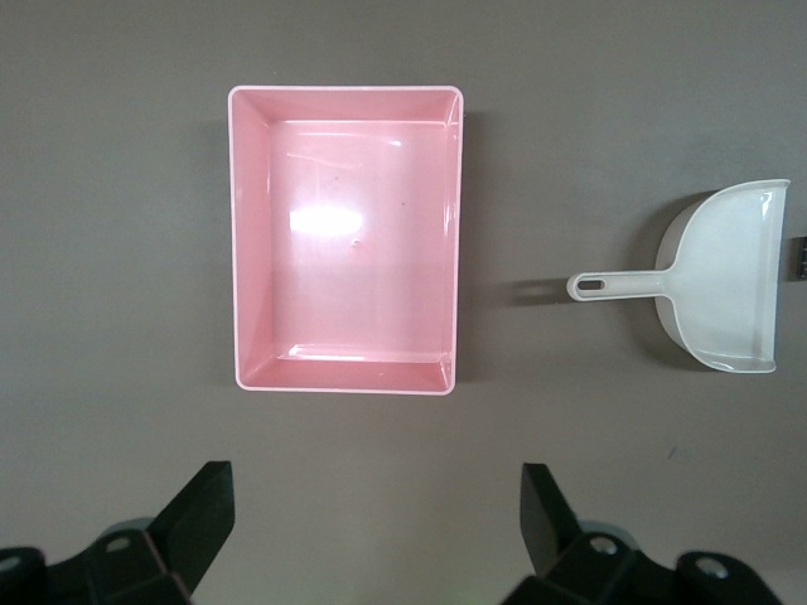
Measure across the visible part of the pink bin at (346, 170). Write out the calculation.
Real size ≈ 32.6 cm
Edge pixels: (346, 87), (346, 391)
Size in pixels = 391 − 87 = 304 px
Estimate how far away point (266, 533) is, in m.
0.663
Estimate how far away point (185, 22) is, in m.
0.583
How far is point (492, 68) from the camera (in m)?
0.583
